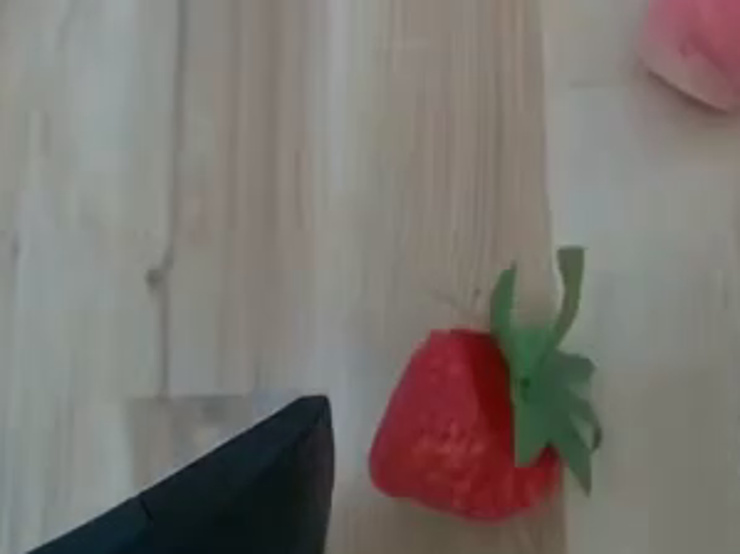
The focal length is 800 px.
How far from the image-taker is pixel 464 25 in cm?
16.6

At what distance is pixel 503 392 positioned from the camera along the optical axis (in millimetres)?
122

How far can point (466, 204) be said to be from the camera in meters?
0.16

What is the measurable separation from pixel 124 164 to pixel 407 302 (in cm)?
6.7

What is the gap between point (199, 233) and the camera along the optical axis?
167 mm

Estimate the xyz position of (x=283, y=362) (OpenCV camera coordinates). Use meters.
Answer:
(-0.016, 0.017, 0.158)

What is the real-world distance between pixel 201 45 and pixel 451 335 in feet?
0.29

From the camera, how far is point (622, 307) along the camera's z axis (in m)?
0.15

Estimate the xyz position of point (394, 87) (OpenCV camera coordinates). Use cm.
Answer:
(0.5, -3.9, 16.6)

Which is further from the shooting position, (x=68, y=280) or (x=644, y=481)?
(x=68, y=280)

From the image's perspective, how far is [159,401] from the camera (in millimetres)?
161

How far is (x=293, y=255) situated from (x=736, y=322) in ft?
0.28

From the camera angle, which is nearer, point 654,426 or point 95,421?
point 654,426

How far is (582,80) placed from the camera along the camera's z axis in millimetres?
159

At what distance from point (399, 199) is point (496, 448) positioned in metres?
0.06

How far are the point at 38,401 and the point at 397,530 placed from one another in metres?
0.08

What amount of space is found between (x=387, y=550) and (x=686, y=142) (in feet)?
0.32

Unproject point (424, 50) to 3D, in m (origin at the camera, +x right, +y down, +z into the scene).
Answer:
(0.012, -0.047, 0.167)

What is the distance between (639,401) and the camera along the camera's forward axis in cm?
14.3

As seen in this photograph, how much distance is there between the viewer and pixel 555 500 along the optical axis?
0.467ft

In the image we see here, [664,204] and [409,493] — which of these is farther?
[664,204]
